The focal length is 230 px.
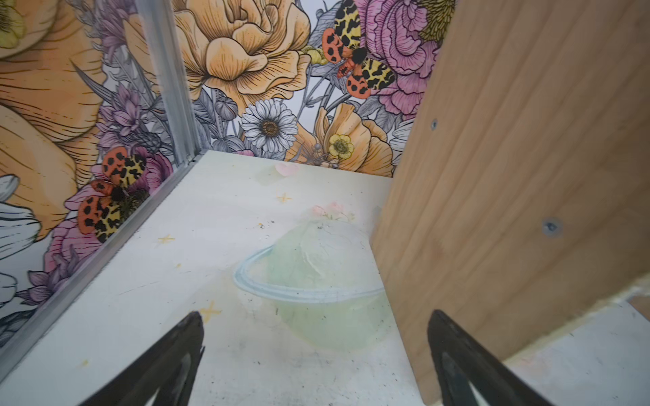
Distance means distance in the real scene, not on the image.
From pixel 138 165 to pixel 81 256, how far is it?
16.2cm

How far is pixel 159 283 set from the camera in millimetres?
288

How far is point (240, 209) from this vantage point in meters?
0.402

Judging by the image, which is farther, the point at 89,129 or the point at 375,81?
the point at 375,81

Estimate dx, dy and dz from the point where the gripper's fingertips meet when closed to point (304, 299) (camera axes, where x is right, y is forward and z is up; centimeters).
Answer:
(-1.5, 20.2, -7.5)

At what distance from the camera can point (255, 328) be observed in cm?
26.3

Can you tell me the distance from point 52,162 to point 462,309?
0.472 metres

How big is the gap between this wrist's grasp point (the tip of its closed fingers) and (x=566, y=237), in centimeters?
13.6

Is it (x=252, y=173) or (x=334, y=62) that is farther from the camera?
(x=252, y=173)

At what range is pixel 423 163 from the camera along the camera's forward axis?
0.240 m

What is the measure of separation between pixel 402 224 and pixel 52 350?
0.387 meters

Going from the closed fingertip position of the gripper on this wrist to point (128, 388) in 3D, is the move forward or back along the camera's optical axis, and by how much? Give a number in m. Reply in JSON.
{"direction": "back", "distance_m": 0.035}

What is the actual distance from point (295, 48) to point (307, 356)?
1.505ft

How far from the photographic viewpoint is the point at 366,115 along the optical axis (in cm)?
48.6

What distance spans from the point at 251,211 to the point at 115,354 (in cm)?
22.8

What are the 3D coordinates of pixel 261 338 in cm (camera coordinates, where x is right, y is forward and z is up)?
(-6.2, 25.6, -15.0)

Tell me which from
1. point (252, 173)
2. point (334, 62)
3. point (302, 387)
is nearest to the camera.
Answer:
point (302, 387)

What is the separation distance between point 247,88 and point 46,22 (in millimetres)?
274

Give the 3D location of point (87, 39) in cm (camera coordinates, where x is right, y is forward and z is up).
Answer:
(-30.3, 30.1, 19.3)

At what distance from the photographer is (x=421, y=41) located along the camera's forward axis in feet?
1.323

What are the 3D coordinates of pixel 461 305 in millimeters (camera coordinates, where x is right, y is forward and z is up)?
(118, 186, -84)

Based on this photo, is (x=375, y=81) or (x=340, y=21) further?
(x=375, y=81)

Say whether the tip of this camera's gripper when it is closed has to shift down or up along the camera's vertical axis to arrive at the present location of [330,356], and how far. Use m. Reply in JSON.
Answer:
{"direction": "down", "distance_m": 0.115}

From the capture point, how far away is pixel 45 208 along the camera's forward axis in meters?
0.282

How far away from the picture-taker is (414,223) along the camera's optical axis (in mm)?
253

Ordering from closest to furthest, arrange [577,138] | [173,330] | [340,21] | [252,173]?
[173,330] → [577,138] → [340,21] → [252,173]

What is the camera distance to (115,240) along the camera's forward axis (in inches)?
13.90
